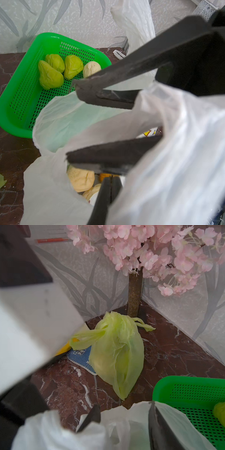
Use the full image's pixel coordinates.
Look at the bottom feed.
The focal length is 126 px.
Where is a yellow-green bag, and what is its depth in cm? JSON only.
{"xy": [117, 351], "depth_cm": 35.3}
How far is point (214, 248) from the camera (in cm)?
25.0
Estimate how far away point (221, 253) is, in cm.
23.1
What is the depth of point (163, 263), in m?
0.378
